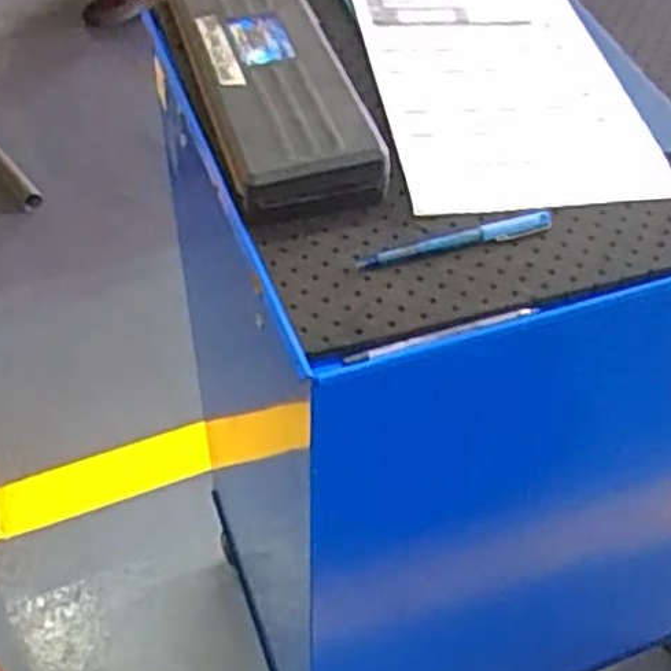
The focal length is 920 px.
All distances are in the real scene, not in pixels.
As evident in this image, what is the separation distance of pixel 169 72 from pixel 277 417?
931mm

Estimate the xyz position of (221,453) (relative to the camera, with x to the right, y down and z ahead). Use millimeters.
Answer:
(-200, 207, 1636)

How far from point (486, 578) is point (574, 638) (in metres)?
0.18

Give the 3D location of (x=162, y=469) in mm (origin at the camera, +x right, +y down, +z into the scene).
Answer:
(-303, 235, 1637)

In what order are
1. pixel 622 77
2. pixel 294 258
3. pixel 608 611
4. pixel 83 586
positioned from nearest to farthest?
pixel 294 258 → pixel 622 77 → pixel 608 611 → pixel 83 586

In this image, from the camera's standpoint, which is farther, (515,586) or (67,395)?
(67,395)

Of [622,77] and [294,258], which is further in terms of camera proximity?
[622,77]

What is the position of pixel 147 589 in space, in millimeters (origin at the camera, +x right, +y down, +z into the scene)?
(-306, 413, 1526)

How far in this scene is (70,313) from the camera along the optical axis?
194.5cm

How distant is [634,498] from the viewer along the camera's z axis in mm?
1464

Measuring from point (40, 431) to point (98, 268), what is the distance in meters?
0.44

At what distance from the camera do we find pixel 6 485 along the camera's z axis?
165.6 centimetres

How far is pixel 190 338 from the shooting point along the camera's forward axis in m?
1.83

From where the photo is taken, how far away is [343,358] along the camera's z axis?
1.911ft

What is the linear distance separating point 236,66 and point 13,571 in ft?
3.71

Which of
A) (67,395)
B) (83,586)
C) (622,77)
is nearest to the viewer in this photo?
(622,77)

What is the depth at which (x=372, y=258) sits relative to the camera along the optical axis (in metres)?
0.63

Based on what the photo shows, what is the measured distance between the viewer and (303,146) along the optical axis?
0.65m

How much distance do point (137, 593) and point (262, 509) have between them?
23.9 cm

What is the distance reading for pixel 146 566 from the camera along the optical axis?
5.073 feet

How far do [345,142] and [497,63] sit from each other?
0.696 feet

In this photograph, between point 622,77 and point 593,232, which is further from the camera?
point 622,77

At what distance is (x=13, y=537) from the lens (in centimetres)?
159.0
